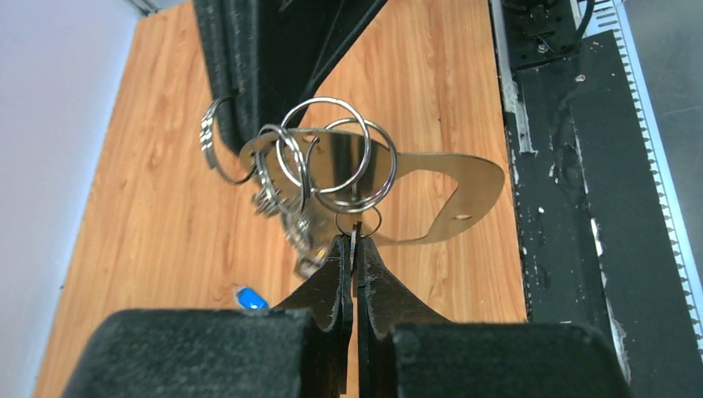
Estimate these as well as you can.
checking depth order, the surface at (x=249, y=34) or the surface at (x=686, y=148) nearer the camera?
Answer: Of the two, the surface at (x=249, y=34) and the surface at (x=686, y=148), the one nearest the camera is the surface at (x=249, y=34).
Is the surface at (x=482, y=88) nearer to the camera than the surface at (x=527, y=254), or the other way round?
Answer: Checking the surface at (x=527, y=254) against the surface at (x=482, y=88), the one with less depth is the surface at (x=527, y=254).
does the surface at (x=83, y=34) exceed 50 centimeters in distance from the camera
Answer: yes
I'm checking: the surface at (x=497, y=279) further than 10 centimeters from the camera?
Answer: yes
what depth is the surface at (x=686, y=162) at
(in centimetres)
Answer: From the look of it, the surface at (x=686, y=162) is 31.8 centimeters from the camera.
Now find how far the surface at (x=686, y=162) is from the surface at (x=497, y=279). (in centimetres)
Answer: From the surface at (x=497, y=279) to the surface at (x=686, y=162) it is 19.6 centimeters.
